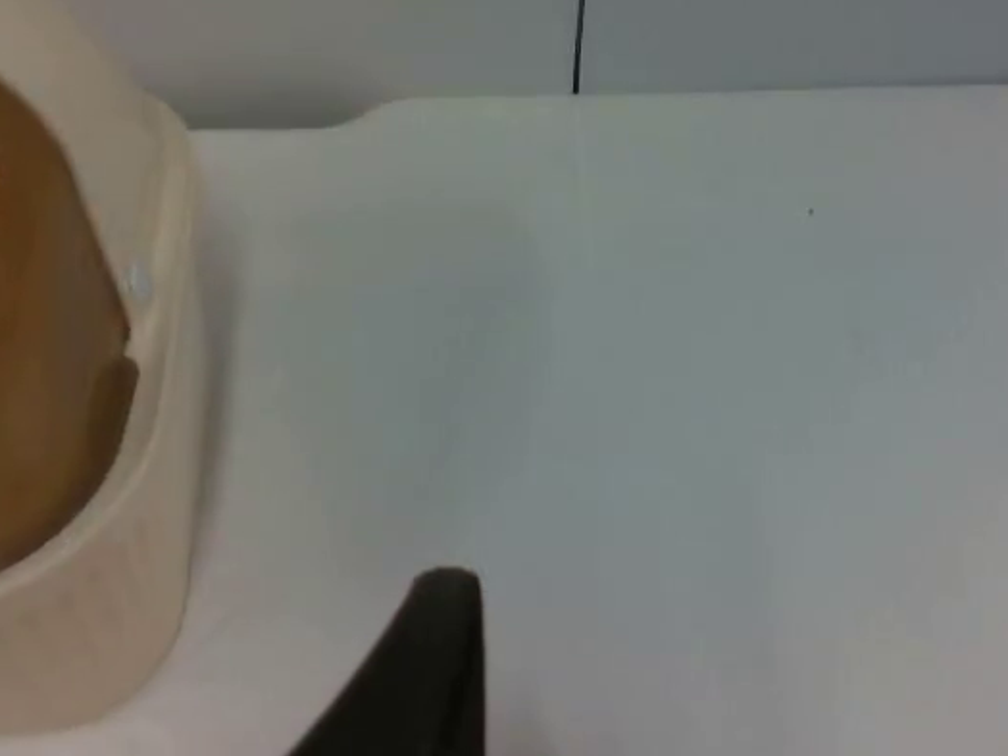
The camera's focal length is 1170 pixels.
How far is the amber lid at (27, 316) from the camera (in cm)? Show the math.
Actual size ≈ 13.6 cm
Edges: (27, 106), (27, 553)
Size in the image = 553 - 106 = 447 px
Depth = focal length × actual size / size in the image = 1170 × 13.6 / 447 = 35.6 cm
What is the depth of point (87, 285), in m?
0.39
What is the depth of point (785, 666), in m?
0.48
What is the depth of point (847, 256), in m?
0.64
